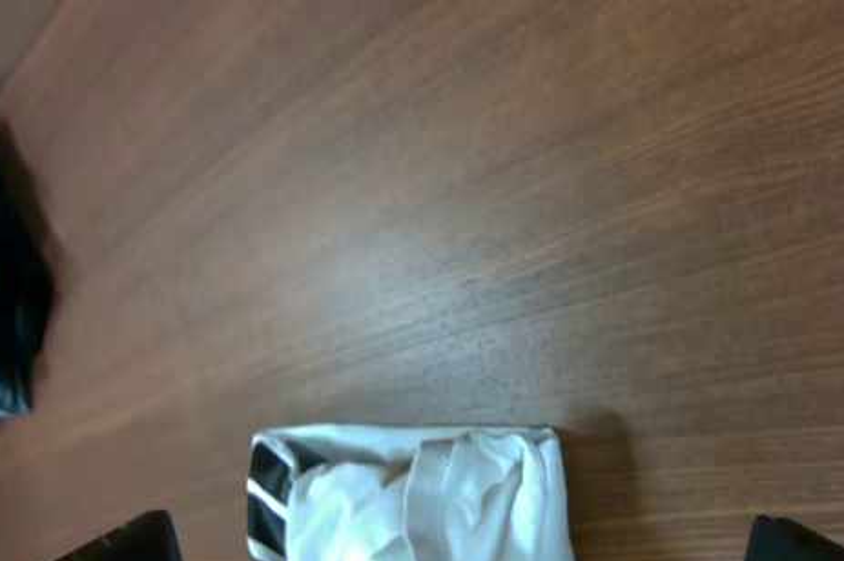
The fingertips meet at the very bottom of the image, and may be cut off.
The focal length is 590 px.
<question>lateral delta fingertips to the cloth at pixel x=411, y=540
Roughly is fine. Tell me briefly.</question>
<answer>Estimate: 3 cm left.</answer>
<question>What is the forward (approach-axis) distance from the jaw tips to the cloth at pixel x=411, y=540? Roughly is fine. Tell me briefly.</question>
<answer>Still 12 cm.</answer>
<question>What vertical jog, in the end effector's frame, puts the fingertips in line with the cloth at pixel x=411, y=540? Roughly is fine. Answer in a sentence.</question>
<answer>It's 12 cm down.</answer>
